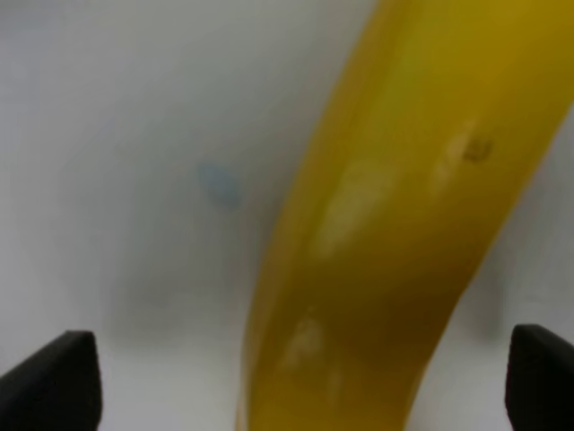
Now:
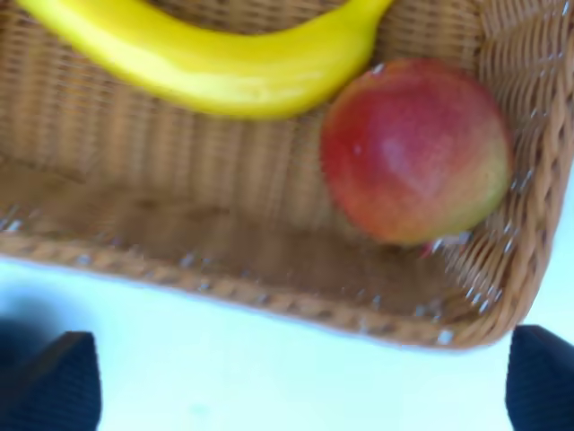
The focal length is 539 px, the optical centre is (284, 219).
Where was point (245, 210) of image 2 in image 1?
out of view
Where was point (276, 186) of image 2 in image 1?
out of view
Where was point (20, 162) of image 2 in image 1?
out of view
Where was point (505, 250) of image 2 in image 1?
out of view
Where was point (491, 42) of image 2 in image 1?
out of view
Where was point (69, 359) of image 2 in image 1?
on the gripper
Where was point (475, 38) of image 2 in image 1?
out of view
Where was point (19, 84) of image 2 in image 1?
out of view
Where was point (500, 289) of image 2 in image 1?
out of view
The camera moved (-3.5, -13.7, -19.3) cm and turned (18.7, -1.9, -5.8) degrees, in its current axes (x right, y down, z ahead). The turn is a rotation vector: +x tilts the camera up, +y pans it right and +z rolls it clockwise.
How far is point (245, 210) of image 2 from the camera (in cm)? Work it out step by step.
In image 1: out of view, so can't triangulate
Depth by eye ≈ 28.5 cm
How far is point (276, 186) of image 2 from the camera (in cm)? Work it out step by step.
In image 1: out of view, so can't triangulate
Depth by eye ≈ 28.3 cm
